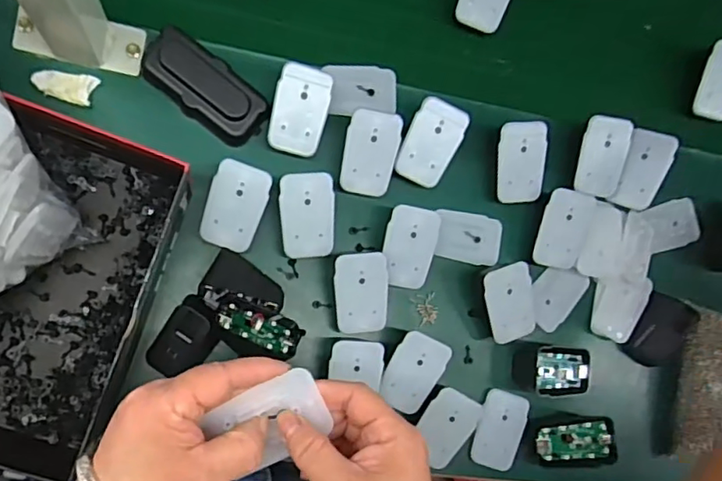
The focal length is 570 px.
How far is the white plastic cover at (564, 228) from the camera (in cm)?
52.9
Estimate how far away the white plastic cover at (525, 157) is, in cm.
51.8
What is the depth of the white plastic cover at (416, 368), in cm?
49.4
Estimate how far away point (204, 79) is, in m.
0.475
